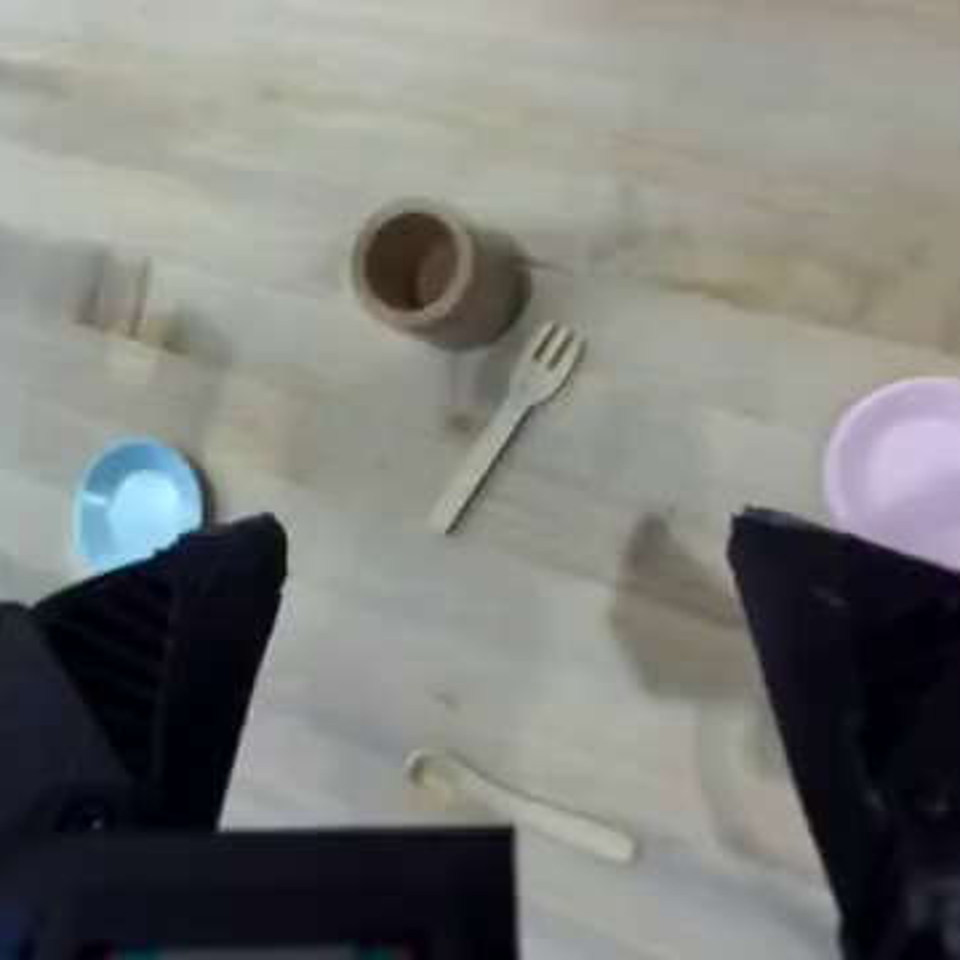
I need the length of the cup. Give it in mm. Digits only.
81
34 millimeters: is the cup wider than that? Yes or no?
Yes
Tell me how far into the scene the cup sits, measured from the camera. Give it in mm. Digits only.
468
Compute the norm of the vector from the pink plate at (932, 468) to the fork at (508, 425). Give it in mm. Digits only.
183
